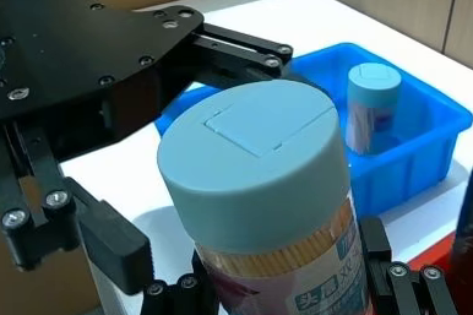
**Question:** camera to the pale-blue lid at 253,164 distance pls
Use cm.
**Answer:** 10.8 centimeters

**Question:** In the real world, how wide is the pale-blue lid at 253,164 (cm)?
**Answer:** 4.2 centimeters

